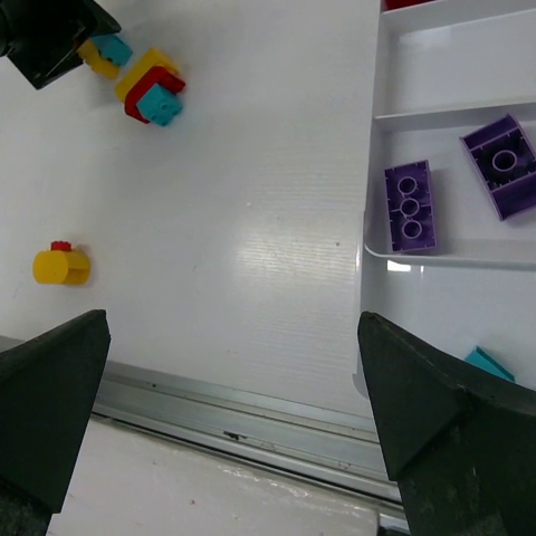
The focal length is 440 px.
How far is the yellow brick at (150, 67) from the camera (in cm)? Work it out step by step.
Real size ≈ 6.4 cm
Edge pixels: (116, 85), (170, 58)
Size in the image = √((170 − 116)² + (85 − 58)²) = 60 px
Distance = focal length × real size ÷ size in the image = 440 × 6.4 ÷ 60 = 46.9 cm
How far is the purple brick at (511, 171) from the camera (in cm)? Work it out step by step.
Real size ≈ 6.2 cm
Edge pixels: (488, 125), (530, 209)
Size in the image = √((530 − 488)² + (209 − 125)²) = 94 px
Distance = focal length × real size ÷ size in the image = 440 × 6.2 ÷ 94 = 29.0 cm
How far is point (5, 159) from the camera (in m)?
0.607
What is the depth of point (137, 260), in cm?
47.1
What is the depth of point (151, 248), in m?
0.463
